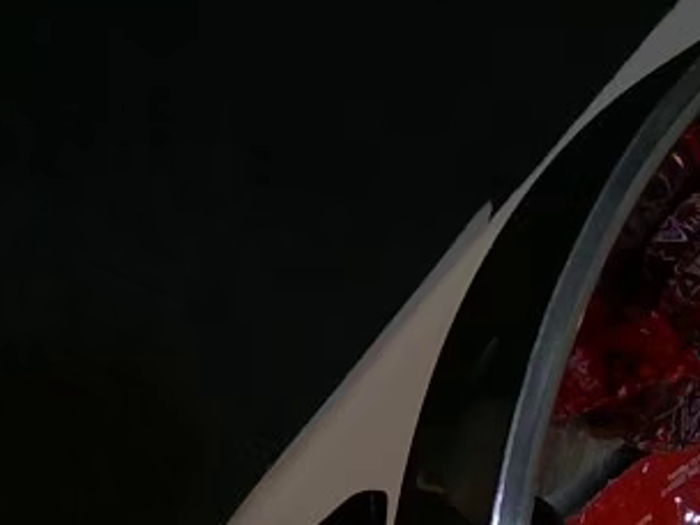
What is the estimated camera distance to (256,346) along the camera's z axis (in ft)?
2.099

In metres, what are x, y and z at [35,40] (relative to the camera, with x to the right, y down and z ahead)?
(-0.186, -0.130, 0.564)

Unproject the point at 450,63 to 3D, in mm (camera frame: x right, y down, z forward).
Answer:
(66, -130, 630)

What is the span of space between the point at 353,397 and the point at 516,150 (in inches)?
8.12

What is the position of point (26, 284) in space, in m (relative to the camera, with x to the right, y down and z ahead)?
(-0.206, 0.015, 0.593)

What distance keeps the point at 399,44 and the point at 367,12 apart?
2.9 cm

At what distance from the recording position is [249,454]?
652 millimetres

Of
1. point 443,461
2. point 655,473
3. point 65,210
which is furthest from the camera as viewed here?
point 65,210

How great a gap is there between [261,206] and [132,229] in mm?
85

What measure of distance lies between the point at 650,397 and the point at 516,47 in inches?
21.05

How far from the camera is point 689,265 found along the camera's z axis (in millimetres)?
135

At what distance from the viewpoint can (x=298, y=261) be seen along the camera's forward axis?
63.4 cm

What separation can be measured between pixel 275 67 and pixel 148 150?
0.313ft

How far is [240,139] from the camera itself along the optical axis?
1.994 ft

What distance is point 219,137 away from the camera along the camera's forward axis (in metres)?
0.604

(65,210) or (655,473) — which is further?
(65,210)

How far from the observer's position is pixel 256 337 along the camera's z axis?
0.638 metres

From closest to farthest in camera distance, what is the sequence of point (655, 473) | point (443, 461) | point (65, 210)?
point (443, 461) → point (655, 473) → point (65, 210)

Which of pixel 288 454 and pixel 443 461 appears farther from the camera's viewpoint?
pixel 288 454

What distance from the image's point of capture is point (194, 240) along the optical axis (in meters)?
0.615

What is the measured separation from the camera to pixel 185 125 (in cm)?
59.8

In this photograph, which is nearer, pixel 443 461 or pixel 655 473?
pixel 443 461

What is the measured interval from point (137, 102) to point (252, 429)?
23.3 centimetres
